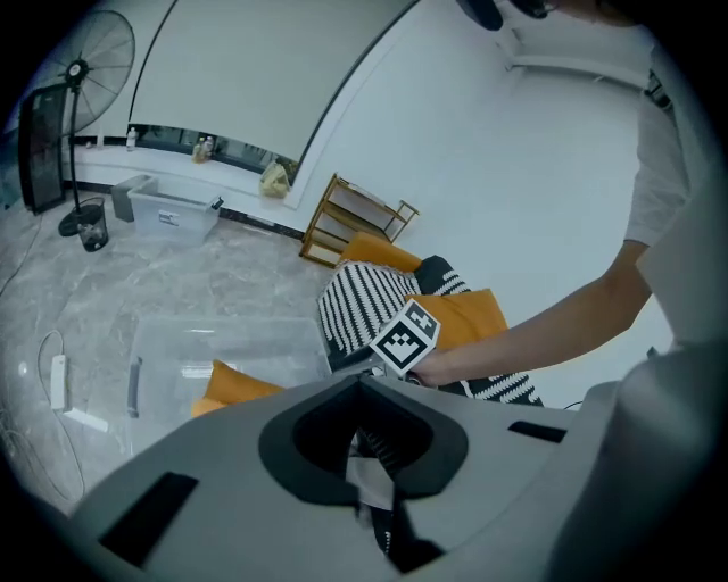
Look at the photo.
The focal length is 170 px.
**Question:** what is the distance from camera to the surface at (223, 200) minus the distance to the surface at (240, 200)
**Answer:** -151 mm.

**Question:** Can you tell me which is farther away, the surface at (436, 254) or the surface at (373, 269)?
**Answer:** The surface at (436, 254).

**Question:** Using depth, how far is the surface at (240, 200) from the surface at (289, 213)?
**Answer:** 419 mm.

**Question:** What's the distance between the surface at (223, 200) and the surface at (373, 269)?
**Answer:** 1207 mm.

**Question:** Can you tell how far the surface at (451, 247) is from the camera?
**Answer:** 1155 mm.

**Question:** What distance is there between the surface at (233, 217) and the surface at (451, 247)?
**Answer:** 1763 mm.

